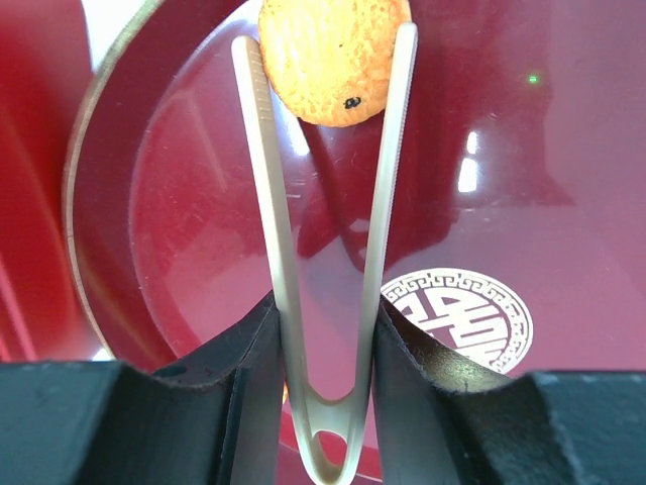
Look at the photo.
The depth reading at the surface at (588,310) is 14.9 centimeters.
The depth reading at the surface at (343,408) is 13.4 centimeters.
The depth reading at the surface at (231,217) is 15.5 centimeters.
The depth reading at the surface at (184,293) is 18.5 centimeters.
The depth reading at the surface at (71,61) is 12.2 centimeters.
